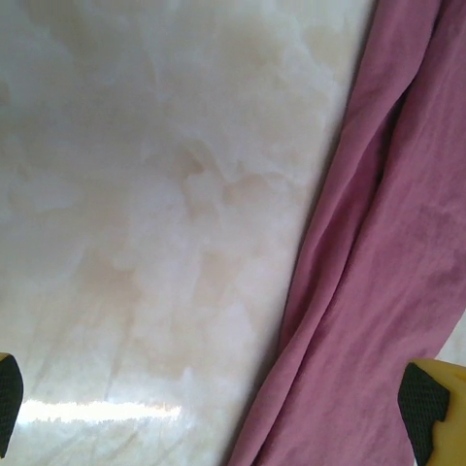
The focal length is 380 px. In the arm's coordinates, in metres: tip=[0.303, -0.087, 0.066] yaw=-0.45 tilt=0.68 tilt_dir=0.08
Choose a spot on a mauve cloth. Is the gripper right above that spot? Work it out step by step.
Mauve cloth: pixel (382, 283)
Where the gripper would land: (123, 315)
Gap right in the picture ≈ 0.152 m
Gap up in the picture ≈ -0.007 m, ignoring height (the point only appears above the landing spot because of the viewpoint)
Picture right, in the arm's axes = (cos(yaw), sin(yaw)) = (cos(-0.45), sin(-0.45)) = (0.900, -0.435)
Picture up, in the arm's axes = (-sin(yaw), cos(yaw)) = (0.435, 0.900)
Move = gap right × picture right + gap up × picture up = 0.152 × (0.900, -0.435) + (-0.007) × (0.435, 0.900) = (0.134, -0.072) m
New position = tip + move = (0.303, -0.087) + (0.134, -0.072) = (0.437, -0.159) m
Distance to move = √(0.134² + (-0.072)²) = 0.152 m
Lined up (within 0.02 m)? 0.152 ≥ 0.02, so no
